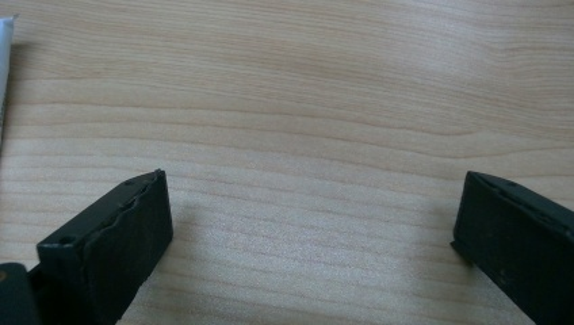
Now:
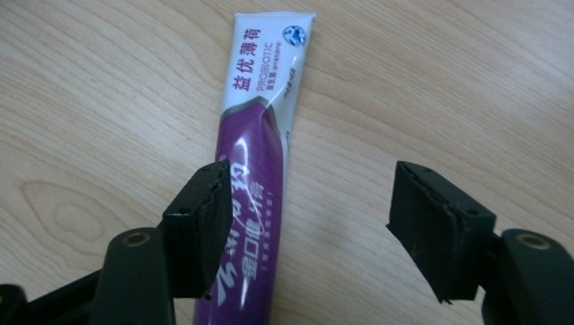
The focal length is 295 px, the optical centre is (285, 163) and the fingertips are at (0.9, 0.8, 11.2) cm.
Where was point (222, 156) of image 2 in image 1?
out of view
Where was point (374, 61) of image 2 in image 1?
[118, 47]
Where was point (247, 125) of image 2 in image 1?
out of view
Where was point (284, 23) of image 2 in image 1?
out of view
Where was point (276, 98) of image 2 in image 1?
out of view
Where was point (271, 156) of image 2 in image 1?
out of view
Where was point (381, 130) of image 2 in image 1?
[132, 117]
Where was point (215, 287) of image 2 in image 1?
out of view
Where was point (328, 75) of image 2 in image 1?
[57, 80]
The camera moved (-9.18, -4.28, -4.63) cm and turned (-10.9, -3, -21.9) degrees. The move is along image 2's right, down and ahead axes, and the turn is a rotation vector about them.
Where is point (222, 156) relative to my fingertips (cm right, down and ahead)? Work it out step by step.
In image 1: out of view, so can't triangulate
Depth by eye ≈ 12.6 cm
Right of the camera = (x − centre x) × depth / focal length = (222 − 285) × 12.6 / 295 = -2.7 cm
Down from the camera = (y − centre y) × depth / focal length = (156 − 163) × 12.6 / 295 = -0.3 cm
Offset = (right, down, depth) − fingertips = (-2.7, -0.3, 12.6) − (0.9, 0.8, 11.2) = (-3.6, -1.1, 1.4) cm
Between the fingers? no
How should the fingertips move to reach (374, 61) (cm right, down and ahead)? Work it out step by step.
In image 1: (118, 47)
Lens distortion: small
With the camera's turn undone = (118, 47) rotated by (10.9, 3, 21.9) degrees = (190, -78)
Parallax in x = 190 − 374 = -184 px
Pixels from centre = 190 − 285 = -95 px
Depth = (focal length × move right − pixels from centre × move ahead) / parallax = (295 × (-9.18) − (-95) × (-4.63)) / (-184) = (-2708.1 − 439.85) / (-184) = -3147.95 / (-184) = 17.1 cm
Right of the camera = (x − centre x) × depth / focal length = (374 − 285) × 17.1 / 295 = 5.2 cm
Down from the camera = (y − centre y) × depth / focal length = (61 − 163) × 17.1 / 295 = -5.9 cm
Offset = (right, down, depth) − fingertips = (5.2, -5.9, 17.1) − (0.9, 0.8, 11.2) = (4.3, -6.7, 5.9) cm
Between the fingers? no
